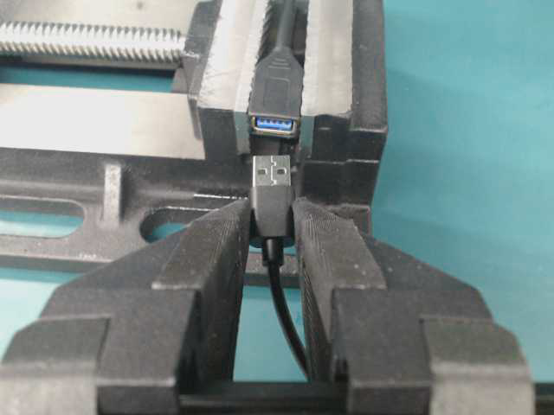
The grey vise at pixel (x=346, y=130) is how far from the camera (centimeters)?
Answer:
About 19.7 centimeters.
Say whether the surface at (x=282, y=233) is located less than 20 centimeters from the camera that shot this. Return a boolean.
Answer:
true
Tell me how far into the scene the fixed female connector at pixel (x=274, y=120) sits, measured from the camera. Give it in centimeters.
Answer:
Close to 19.5 centimeters.
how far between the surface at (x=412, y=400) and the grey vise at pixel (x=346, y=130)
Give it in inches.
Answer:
Roughly 5.4 inches.
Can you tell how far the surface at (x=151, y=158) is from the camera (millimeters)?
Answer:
Around 217 millimeters.
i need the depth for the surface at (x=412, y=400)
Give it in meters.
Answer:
0.070 meters.
